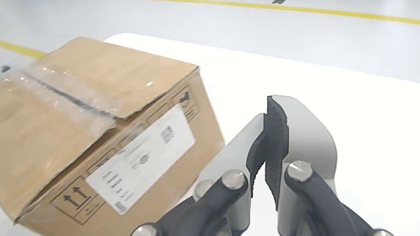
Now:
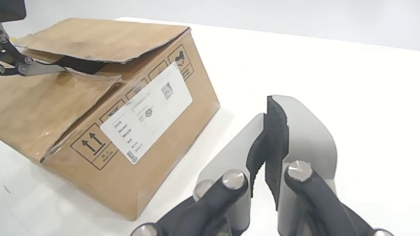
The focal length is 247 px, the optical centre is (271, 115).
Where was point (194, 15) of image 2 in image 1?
[196, 32]
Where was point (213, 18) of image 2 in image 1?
[213, 34]
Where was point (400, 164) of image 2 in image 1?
[404, 205]
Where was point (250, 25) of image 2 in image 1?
[249, 43]
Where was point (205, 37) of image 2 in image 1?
[206, 60]
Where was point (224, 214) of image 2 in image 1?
on the gripper
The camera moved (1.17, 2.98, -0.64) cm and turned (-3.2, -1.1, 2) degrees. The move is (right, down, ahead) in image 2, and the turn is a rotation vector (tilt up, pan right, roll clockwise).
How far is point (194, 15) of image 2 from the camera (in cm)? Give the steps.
In image 1: (196, 32)
Lens distortion: small
Corrected for the turn = (196, 32) rotated by (3.2, 1.1, -2) degrees = (197, 20)
Disparity in y = 20 - 15 = 5 px, too small to triangulate
Estimated depth: about 217.1 cm
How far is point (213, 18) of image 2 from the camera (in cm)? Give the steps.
In image 1: (213, 34)
Lens distortion: small
Corrected for the turn = (213, 34) rotated by (3.2, 1.1, -2) degrees = (214, 21)
Disparity in y = 21 - 18 = 3 px, too small to triangulate
Estimated depth: about 207.7 cm
